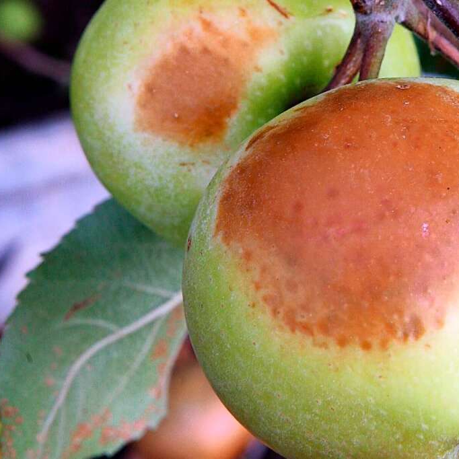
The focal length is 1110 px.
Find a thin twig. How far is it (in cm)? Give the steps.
Position in the image: (349, 61)
Endpoints: (334, 88), (360, 25)
Size in pixels = √((360 - 334)² + (88 - 25)²) = 68 px
True size ≈ 1.2 cm
Distance from the camera = focal length · true size / size in pixels = 1110 · 1.2 / 68 = 19.6 cm
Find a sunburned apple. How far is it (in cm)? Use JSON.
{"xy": [393, 275], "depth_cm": 16.9}
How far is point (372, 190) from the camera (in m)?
0.173
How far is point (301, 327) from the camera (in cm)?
17.2
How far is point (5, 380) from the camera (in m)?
0.260
